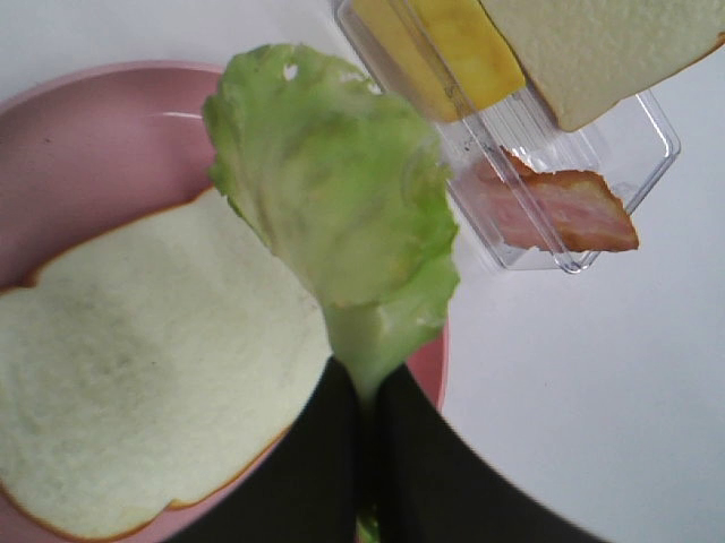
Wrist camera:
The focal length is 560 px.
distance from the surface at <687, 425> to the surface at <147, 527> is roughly 34.7 centimetres
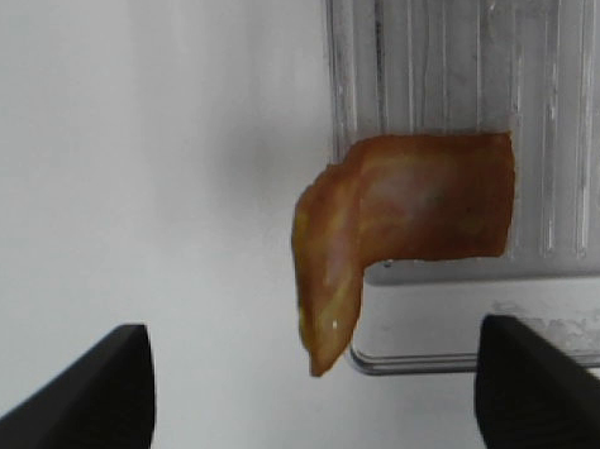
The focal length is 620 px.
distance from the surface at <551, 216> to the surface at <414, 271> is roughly 4.9 centimetres
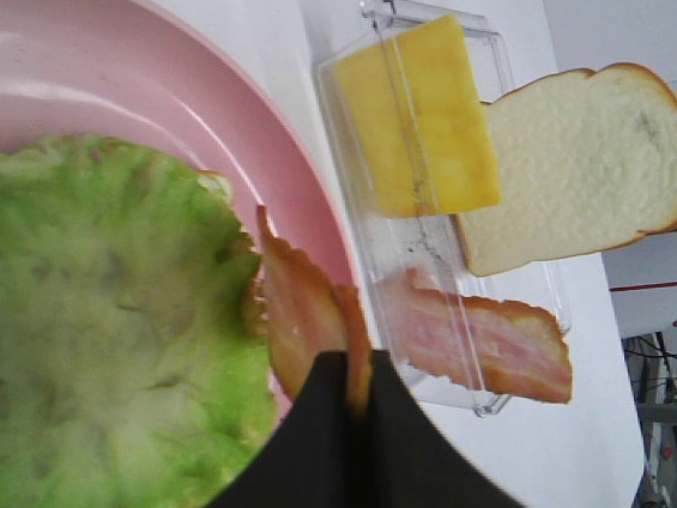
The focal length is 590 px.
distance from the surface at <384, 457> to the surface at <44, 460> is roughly 10.1 centimetres
